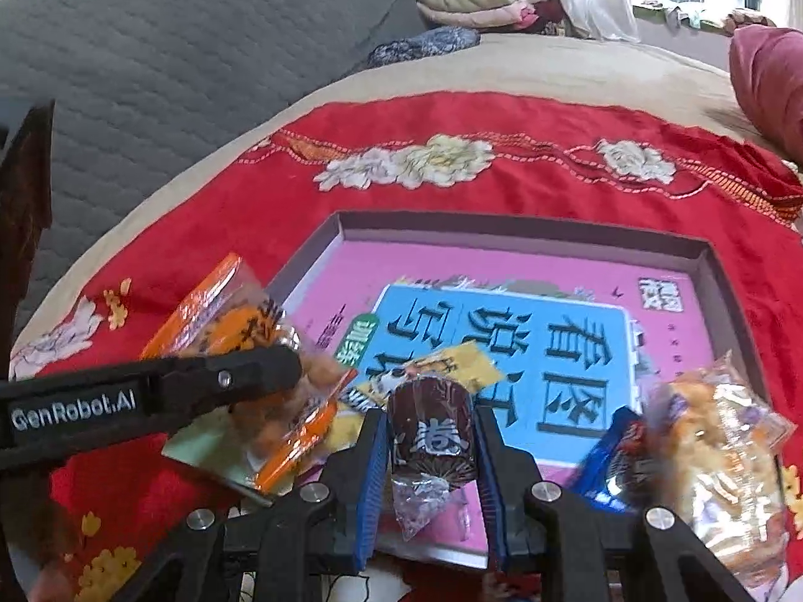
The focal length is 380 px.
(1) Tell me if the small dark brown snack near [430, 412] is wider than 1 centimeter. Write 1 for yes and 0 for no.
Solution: 1
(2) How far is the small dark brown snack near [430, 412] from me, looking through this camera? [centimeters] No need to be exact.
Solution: About 11 centimeters
